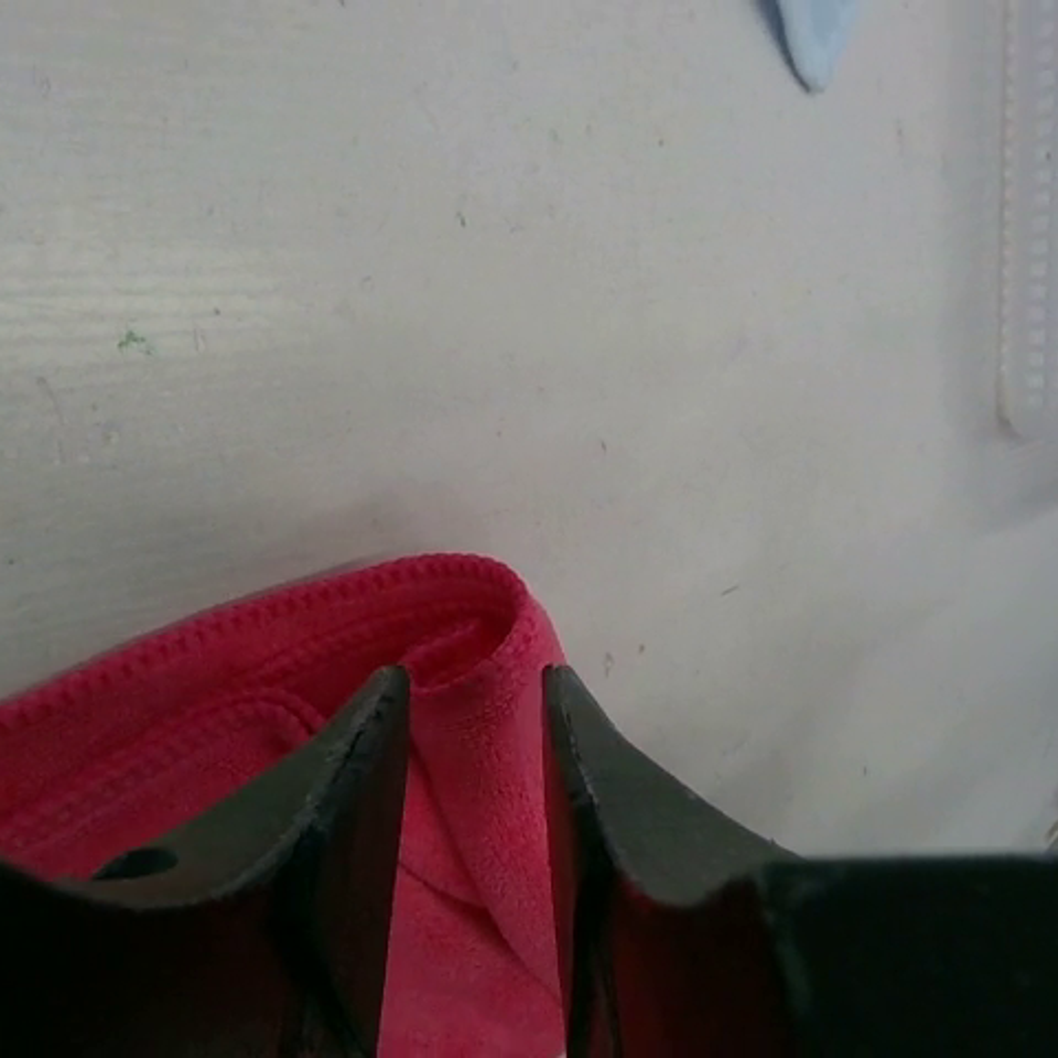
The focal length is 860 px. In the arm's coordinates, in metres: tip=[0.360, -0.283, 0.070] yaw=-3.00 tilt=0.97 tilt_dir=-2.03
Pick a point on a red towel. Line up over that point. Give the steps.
Red towel: pixel (73, 772)
Going straight down, the gripper lands at: (339, 631)
Gap right in the image ≈ -0.053 m
Gap up in the image ≈ -0.021 m
Image right, in the arm's axes = (cos(yaw), sin(yaw)) = (cos(-3.00), sin(-3.00)) = (-0.990, -0.141)
Image up, in the arm's axes = (-sin(yaw), cos(yaw)) = (0.141, -0.990)
Move = gap right · image right + gap up · image up = -0.053 · (-0.990, -0.141) + (-0.021) · (0.141, -0.990) = (0.050, 0.028) m
Target = tip + move = (0.360, -0.283) + (0.050, 0.028) = (0.410, -0.255) m
Length of the move = √(0.050² + 0.028²) = 0.057 m
Lined up already (within 0.02 m)? 0.057 ≥ 0.02, so no
